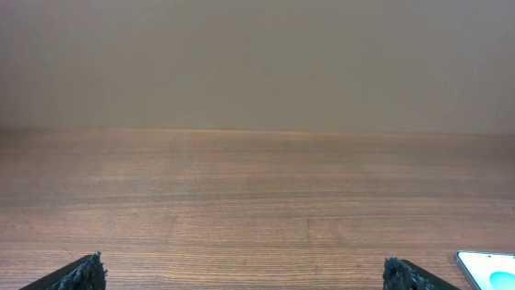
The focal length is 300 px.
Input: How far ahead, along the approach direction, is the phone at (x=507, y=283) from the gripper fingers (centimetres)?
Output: 14.4
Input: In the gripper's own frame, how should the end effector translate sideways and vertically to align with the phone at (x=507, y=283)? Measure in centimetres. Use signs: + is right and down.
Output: 25.6, 16.1
